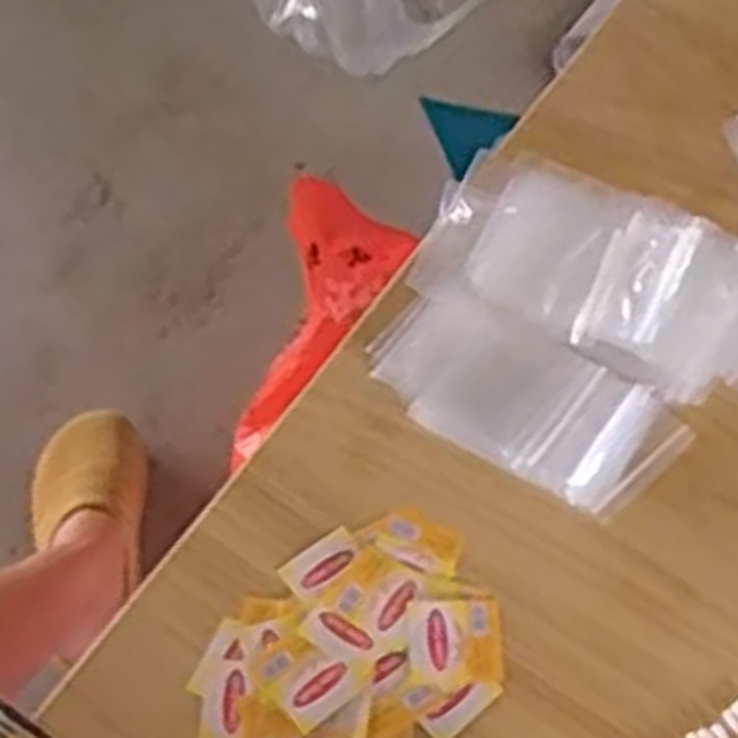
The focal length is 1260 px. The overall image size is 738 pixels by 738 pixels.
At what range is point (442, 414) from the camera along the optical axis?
2.057 feet

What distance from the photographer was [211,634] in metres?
0.58

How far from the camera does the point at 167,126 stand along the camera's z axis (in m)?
1.39

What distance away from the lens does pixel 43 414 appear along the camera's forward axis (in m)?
1.21

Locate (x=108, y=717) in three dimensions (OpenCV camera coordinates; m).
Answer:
(-0.117, 0.157, 0.559)

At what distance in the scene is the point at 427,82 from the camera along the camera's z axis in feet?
4.68

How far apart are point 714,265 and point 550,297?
83 millimetres

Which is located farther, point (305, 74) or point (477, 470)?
point (305, 74)

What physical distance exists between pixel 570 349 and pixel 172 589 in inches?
8.92

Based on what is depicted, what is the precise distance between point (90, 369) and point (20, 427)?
0.289ft

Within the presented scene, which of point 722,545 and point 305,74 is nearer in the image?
point 722,545

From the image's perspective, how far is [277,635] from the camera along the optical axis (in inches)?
22.71

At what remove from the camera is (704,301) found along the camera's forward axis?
624mm

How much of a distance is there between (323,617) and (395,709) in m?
0.06

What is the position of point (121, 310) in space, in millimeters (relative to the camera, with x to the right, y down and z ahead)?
(-243, -56, 1261)

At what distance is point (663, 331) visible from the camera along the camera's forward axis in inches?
24.38

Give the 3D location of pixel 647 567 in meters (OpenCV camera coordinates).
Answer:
(0.133, 0.095, 0.591)

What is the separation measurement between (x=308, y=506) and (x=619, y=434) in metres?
0.15

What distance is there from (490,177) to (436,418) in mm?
149

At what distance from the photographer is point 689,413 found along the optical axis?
617 millimetres
